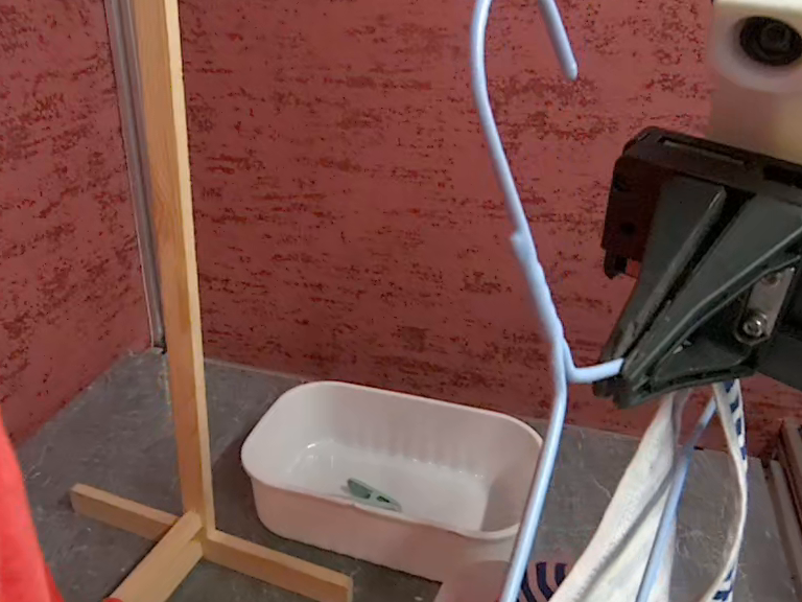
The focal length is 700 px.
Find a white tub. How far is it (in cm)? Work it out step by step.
Position in the image: (446, 456)
Edges: (249, 436), (520, 512)
Size in pixels = sqrt((520 - 249)^2 + (512 - 436)^2) = 281 px
Actual size ≈ 24.8 cm
Depth = focal length * actual size / size in pixels = 700 * 24.8 / 281 = 61.8 cm
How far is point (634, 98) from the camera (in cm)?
65.1
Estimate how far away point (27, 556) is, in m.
0.125
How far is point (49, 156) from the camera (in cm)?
72.6
